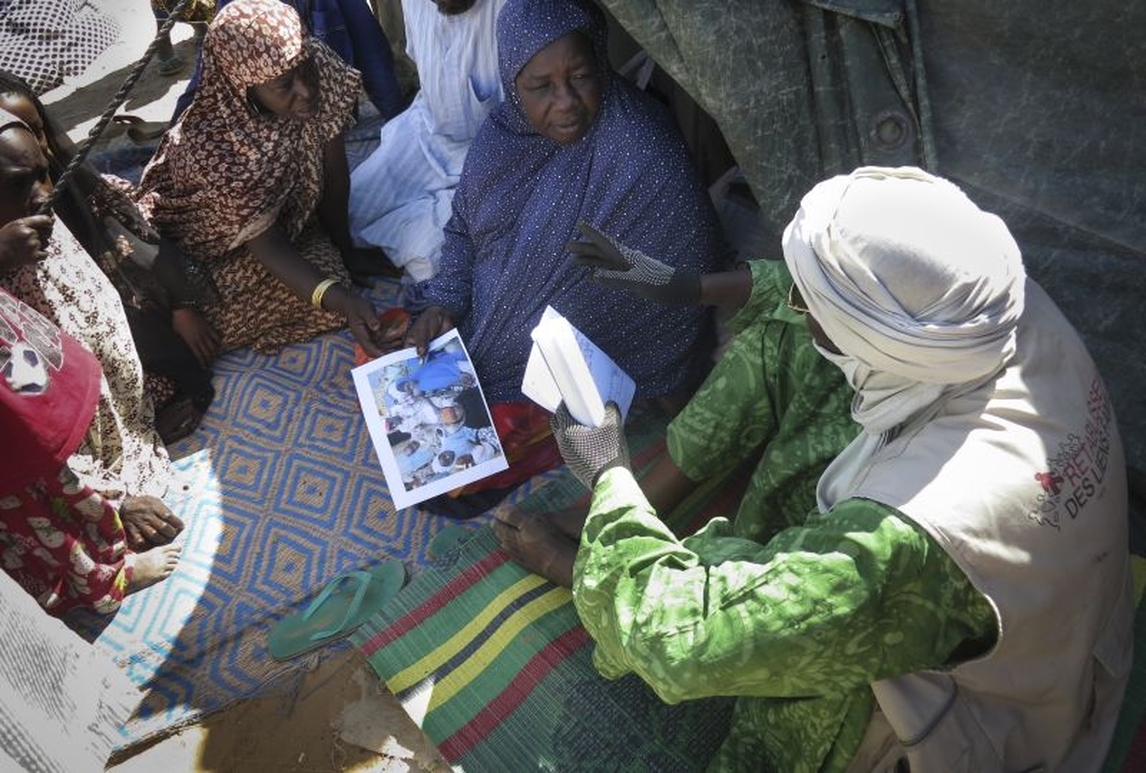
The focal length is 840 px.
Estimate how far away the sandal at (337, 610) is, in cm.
238.5
